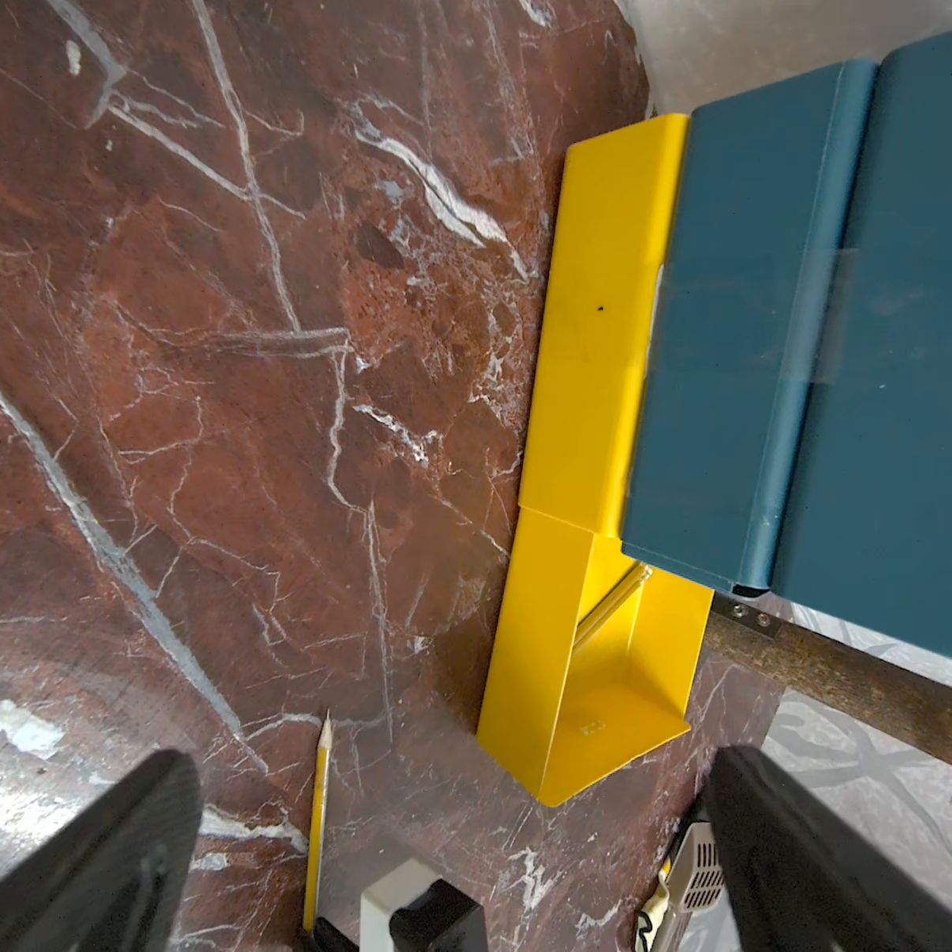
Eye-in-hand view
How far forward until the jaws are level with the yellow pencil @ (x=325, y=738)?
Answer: 13 cm.
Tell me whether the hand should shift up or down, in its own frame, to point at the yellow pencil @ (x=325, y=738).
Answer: Down.
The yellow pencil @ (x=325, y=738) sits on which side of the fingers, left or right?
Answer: Left.
